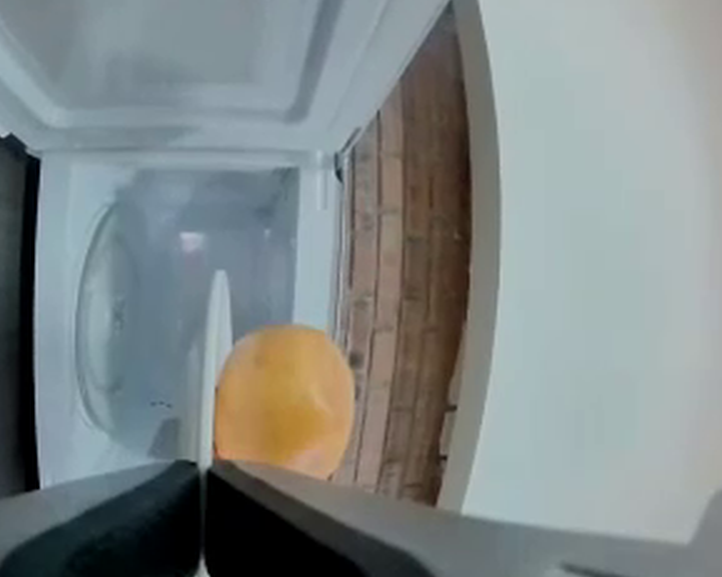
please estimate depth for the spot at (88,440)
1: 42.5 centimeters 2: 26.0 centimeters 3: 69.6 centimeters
2
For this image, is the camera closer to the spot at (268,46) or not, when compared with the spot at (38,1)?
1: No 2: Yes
1
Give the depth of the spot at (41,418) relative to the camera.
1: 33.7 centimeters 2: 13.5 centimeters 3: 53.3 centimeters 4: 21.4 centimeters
4
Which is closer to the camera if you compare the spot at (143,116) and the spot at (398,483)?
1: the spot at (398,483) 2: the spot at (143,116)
2
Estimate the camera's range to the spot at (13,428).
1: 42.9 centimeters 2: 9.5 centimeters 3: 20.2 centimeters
3
